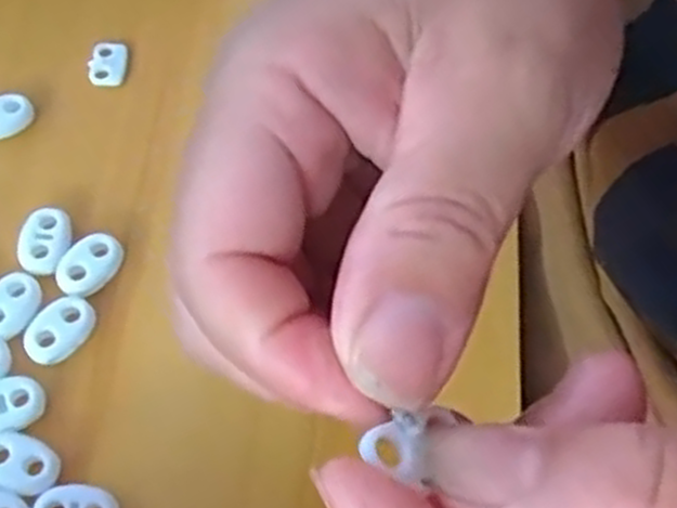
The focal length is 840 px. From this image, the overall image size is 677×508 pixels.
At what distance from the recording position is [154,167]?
0.271 metres

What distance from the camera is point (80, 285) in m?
0.242

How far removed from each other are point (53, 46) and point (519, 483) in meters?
0.237

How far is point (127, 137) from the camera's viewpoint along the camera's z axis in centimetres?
27.7

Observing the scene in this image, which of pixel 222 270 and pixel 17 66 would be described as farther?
pixel 17 66

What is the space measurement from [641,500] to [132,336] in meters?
0.163

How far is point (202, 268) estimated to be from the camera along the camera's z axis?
0.437 feet

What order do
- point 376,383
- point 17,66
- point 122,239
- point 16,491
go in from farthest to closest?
point 17,66 > point 122,239 > point 16,491 > point 376,383

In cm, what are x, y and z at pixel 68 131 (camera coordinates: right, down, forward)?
(-9.1, -4.2, 27.6)

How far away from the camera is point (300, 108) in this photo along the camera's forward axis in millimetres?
139

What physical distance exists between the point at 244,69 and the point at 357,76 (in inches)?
0.75

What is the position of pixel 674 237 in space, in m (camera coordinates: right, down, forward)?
(0.081, -0.004, 0.219)

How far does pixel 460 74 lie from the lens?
141 mm

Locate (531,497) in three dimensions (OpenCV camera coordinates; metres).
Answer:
(0.026, 0.034, 0.120)

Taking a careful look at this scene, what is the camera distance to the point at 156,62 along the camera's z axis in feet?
0.964

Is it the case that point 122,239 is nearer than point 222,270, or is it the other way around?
point 222,270

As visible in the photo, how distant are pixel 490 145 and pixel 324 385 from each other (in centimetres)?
4.6

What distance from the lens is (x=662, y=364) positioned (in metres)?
0.235

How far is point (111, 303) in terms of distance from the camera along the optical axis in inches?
9.70

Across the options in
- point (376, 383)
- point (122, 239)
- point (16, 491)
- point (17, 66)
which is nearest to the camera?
point (376, 383)

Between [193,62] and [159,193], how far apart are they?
5.7 cm

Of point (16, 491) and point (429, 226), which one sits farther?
point (16, 491)
